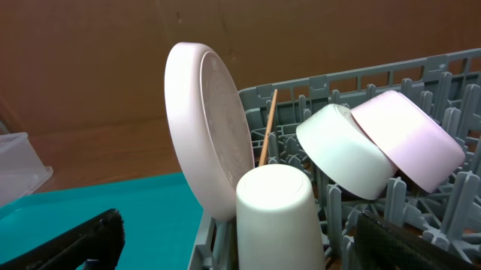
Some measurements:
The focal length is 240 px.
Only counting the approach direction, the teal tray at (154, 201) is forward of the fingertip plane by 23 cm.
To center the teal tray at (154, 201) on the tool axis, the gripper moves 13 cm left and 19 cm down.
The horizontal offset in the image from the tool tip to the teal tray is 13 cm left.
